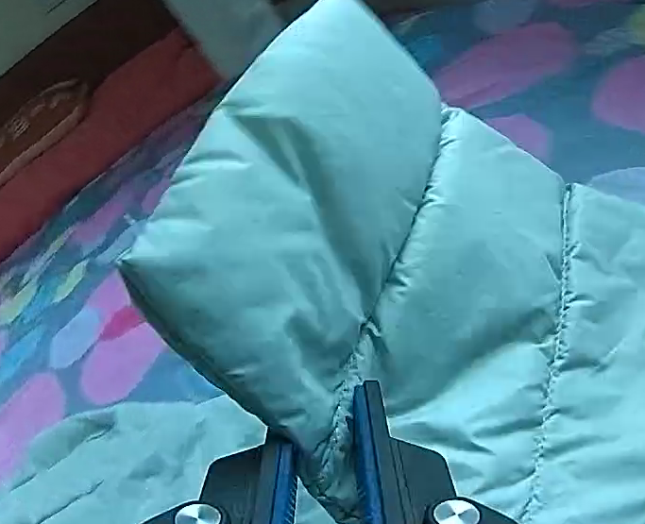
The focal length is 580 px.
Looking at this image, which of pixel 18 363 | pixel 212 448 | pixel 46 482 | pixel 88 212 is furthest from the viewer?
pixel 88 212

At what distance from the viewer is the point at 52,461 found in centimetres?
37.8

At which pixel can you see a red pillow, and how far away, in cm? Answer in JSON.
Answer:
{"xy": [93, 157], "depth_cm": 127.4}

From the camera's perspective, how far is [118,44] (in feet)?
5.21

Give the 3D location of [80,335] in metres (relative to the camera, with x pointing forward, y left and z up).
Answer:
(0.568, 0.253, -0.077)

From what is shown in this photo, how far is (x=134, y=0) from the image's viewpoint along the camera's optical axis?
1.57 meters

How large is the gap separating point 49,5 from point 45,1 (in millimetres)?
19

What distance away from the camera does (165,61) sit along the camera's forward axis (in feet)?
4.74

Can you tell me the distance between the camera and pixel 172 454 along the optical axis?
0.31m

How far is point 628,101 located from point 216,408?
334 mm

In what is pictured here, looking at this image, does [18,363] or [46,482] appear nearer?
[46,482]

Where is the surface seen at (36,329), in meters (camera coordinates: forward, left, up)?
(0.672, 0.364, -0.085)

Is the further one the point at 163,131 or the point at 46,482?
the point at 163,131

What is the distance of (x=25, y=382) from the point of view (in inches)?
22.19

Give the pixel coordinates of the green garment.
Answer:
(320, 232)

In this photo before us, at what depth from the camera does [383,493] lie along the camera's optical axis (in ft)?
0.27

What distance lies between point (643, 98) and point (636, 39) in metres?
0.11

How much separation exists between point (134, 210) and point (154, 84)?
66.4 cm

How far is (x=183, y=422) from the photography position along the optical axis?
327 mm
